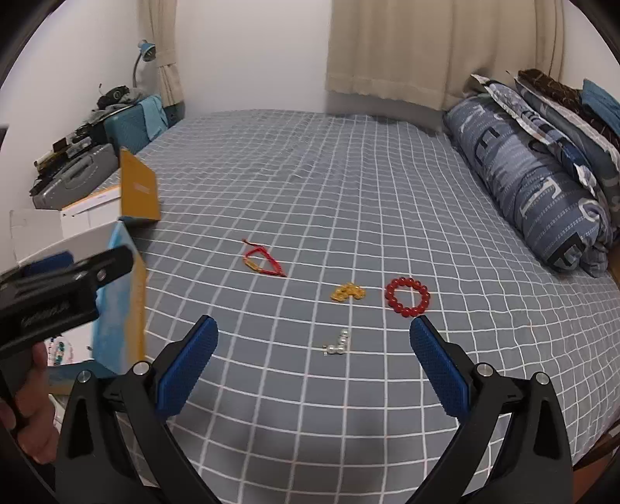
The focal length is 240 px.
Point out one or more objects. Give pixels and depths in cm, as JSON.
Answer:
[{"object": "checked sheet", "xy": [310, 186], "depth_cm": 60.2}]

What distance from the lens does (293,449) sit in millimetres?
187

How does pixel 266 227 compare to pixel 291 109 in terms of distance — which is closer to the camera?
pixel 266 227

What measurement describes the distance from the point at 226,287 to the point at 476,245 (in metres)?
0.508

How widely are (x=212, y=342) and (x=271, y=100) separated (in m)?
1.217

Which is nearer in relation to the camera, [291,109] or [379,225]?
[379,225]

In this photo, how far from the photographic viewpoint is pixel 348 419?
218 mm

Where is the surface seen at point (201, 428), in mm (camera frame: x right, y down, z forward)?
(-130, 199, 191)

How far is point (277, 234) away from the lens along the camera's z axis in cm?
44.8

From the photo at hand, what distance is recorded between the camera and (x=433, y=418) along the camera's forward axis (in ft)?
0.692

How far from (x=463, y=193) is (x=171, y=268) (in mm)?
801

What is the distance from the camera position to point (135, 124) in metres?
0.773

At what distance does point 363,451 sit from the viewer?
0.187 m

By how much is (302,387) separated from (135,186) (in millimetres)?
425

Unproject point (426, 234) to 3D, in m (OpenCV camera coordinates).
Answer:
(0.235, -0.037, 0.471)

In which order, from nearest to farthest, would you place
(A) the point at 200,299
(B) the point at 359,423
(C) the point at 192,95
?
(B) the point at 359,423
(A) the point at 200,299
(C) the point at 192,95

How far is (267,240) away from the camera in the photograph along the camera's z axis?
0.435 metres

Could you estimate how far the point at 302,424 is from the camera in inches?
8.33
